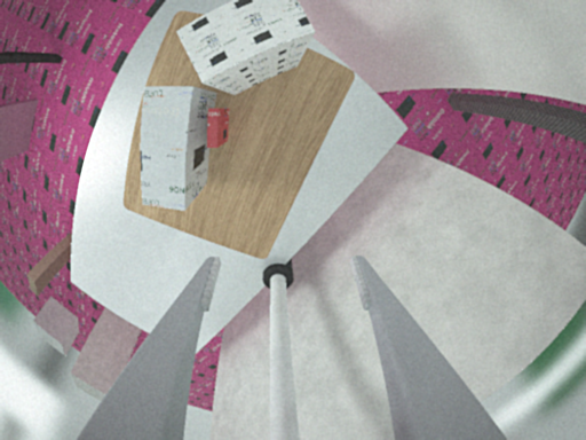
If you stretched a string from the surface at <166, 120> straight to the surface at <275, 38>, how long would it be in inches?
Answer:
8.3
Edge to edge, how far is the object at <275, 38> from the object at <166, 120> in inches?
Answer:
1.3
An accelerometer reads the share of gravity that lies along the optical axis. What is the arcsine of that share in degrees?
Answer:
63
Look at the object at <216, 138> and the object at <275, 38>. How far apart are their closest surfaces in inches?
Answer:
1.2
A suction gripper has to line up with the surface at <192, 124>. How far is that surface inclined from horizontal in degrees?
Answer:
88
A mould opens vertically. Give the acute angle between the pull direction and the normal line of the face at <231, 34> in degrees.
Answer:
0
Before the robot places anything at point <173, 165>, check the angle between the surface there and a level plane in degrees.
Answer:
0
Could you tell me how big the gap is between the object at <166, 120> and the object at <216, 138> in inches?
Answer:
0.6
